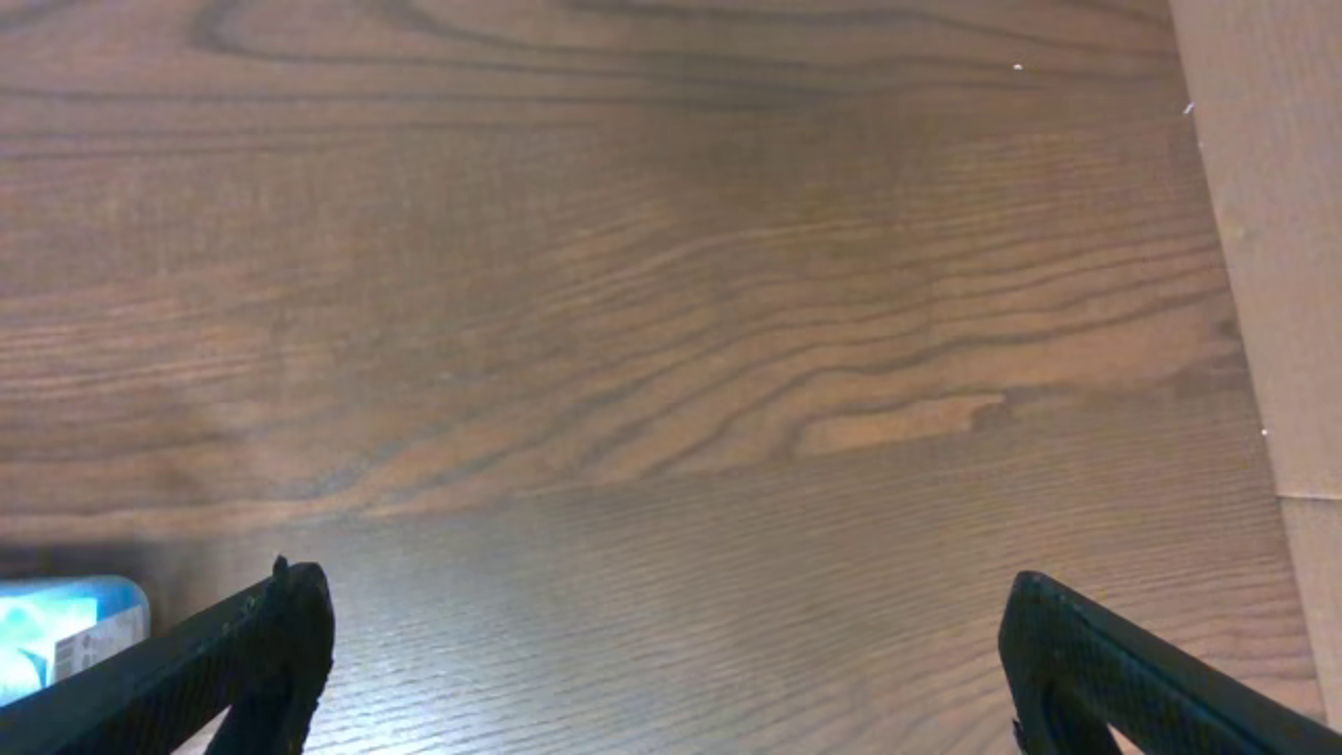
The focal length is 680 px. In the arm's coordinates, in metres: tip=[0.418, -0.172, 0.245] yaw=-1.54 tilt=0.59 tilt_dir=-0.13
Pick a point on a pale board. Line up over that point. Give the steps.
Pale board: pixel (1259, 250)
Where the gripper would land: (610, 519)
Offset right in the image ~ 0.357 m
Offset up in the image ~ 0.150 m
Image right, in the arm's axes = (cos(yaw), sin(yaw)) = (cos(-1.54), sin(-1.54)) = (0.031, -1.000)
Image up, in the arm's axes = (-sin(yaw), cos(yaw)) = (1.000, 0.031)
Move = offset right * image right + offset up * image up = 0.357 * (0.031, -1.000) + 0.150 * (1.000, 0.031) = (0.161, -0.352) m
New position = tip + move = (0.418, -0.172) + (0.161, -0.352) = (0.579, -0.524) m
Length of the move = sqrt(0.161**2 + (-0.352)**2) = 0.387 m
Lined up to begin with (within 0.02 m)? 0.387 >= 0.02, so no
